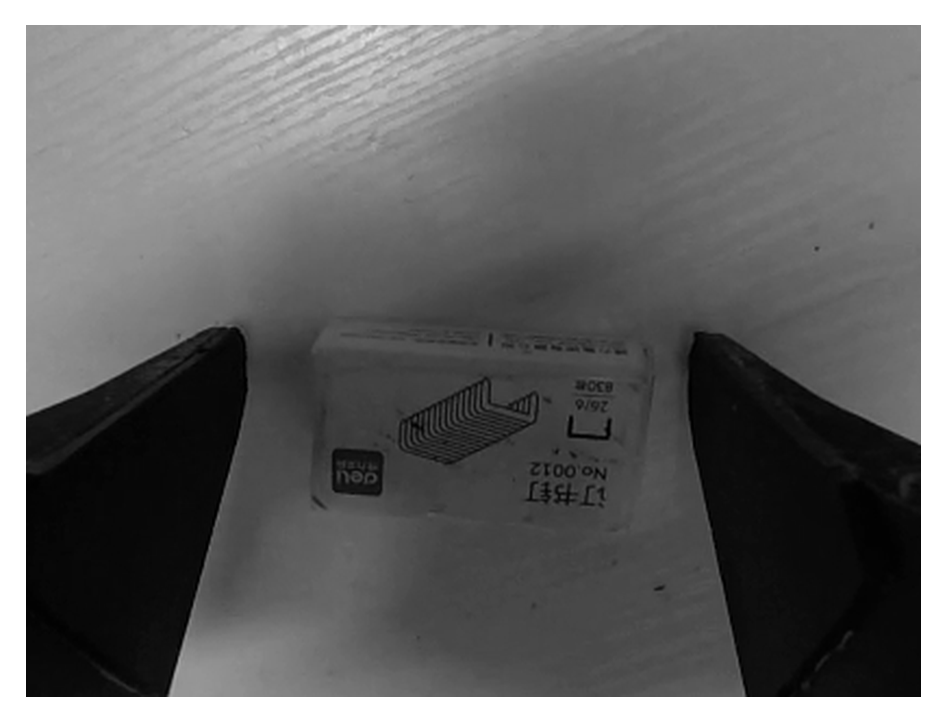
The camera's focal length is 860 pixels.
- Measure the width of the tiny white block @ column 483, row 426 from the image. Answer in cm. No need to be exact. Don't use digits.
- Three centimetres.
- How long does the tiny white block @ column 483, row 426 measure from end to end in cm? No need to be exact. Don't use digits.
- Five centimetres.
